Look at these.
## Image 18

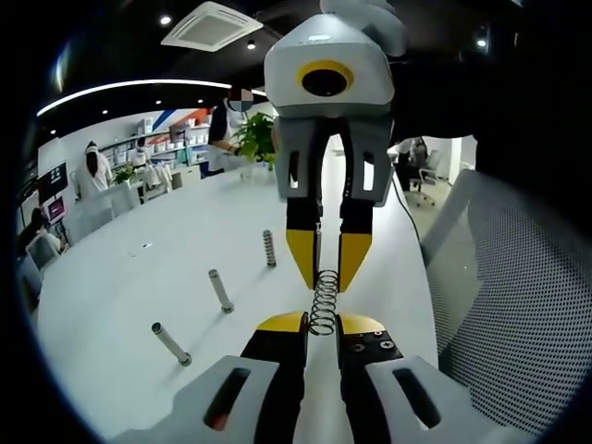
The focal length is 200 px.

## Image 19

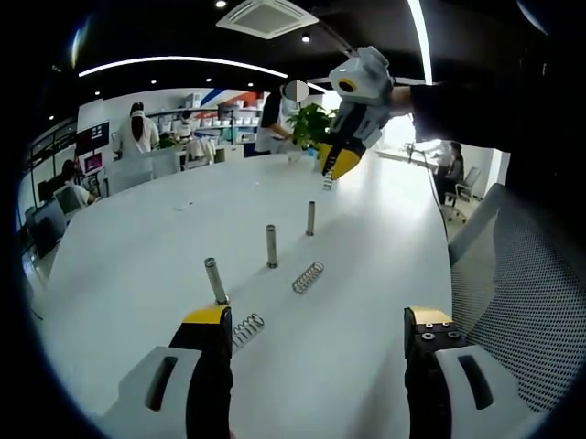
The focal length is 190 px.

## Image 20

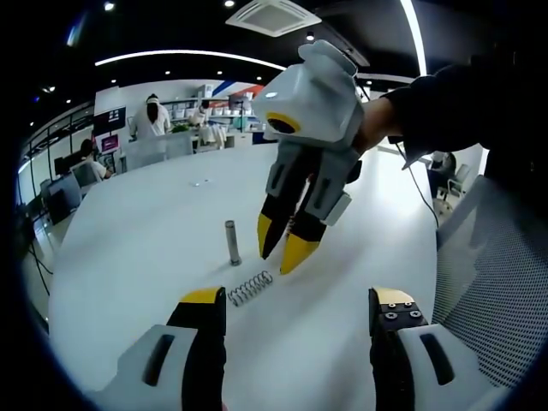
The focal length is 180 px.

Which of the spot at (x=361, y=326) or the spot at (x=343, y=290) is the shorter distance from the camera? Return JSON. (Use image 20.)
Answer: {"answer": "spot at (x=361, y=326)"}
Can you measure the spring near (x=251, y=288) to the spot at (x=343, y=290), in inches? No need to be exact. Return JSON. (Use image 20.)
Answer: {"answer_in": 4}
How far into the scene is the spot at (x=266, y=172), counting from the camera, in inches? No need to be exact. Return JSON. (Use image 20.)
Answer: {"answer_in": 25}
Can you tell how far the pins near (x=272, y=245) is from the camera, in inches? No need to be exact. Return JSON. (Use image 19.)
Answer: {"answer_in": 9}
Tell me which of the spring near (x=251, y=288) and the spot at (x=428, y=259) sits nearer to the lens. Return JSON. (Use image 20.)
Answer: {"answer": "spring near (x=251, y=288)"}
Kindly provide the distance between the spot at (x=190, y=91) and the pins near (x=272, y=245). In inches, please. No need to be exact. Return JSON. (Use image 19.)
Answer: {"answer_in": 187}
